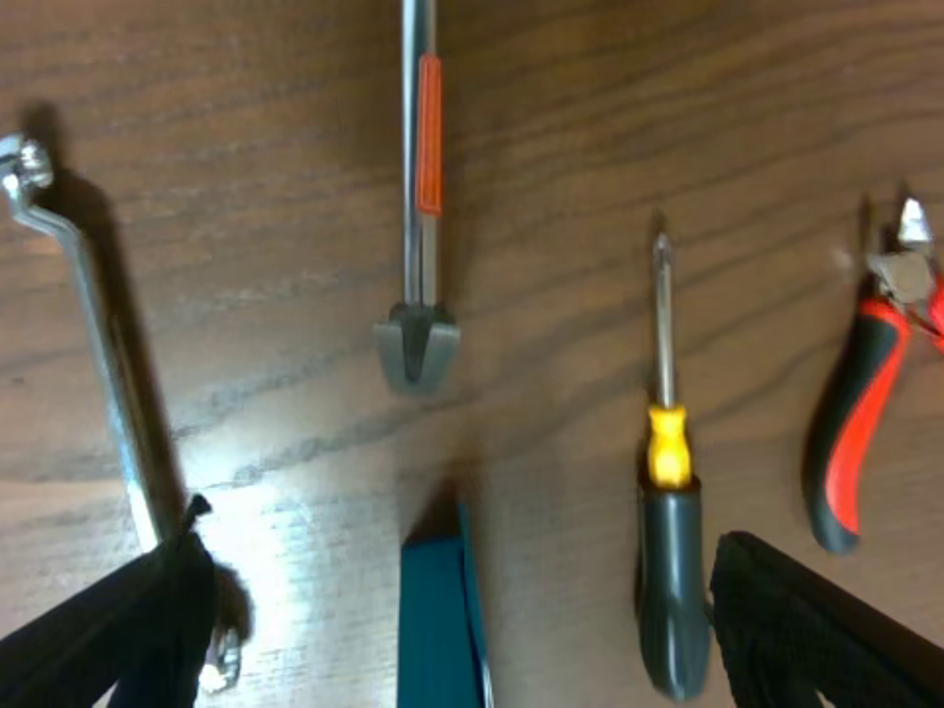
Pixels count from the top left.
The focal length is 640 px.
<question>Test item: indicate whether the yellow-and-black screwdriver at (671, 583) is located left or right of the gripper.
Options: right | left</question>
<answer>right</answer>
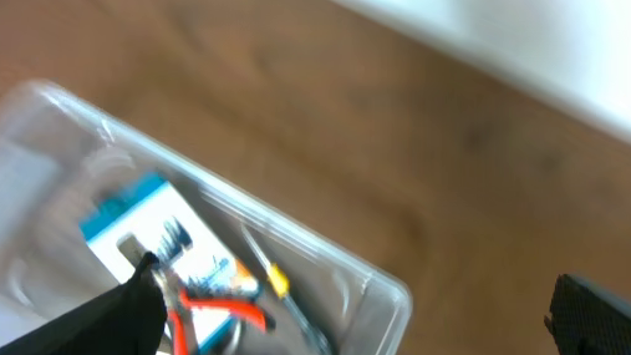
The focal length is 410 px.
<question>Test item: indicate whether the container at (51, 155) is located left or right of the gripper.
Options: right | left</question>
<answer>left</answer>
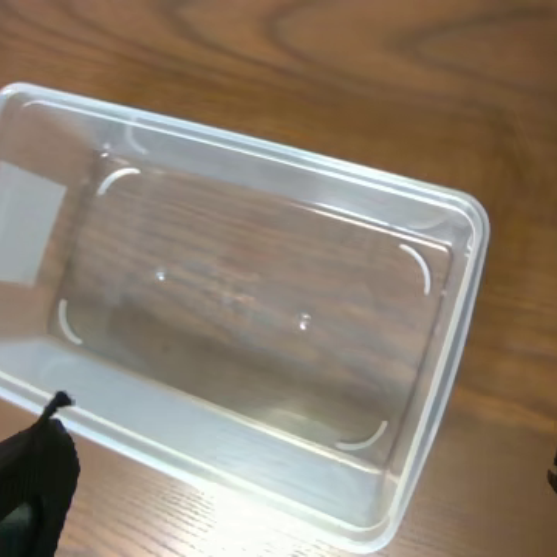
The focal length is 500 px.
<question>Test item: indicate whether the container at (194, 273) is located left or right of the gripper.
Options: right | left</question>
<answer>left</answer>
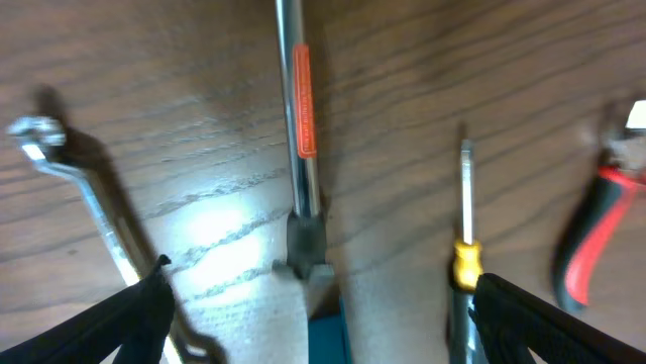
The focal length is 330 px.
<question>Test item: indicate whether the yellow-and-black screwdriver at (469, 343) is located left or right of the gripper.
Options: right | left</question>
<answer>right</answer>
